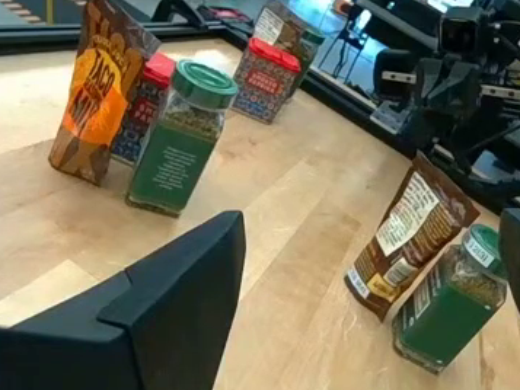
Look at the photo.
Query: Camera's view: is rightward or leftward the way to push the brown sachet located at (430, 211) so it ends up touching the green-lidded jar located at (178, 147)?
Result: Leftward
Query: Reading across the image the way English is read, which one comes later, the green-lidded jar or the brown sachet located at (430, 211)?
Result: The brown sachet
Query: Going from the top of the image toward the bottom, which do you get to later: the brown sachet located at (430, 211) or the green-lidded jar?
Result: The brown sachet
